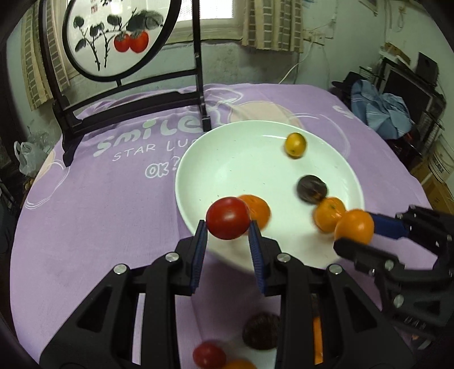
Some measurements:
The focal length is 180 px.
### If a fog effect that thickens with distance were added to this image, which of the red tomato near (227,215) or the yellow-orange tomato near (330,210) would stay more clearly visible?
The red tomato.

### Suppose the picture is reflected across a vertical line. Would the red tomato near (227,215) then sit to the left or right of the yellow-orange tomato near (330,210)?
Right.

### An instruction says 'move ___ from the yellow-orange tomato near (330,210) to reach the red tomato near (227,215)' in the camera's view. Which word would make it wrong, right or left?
Right.

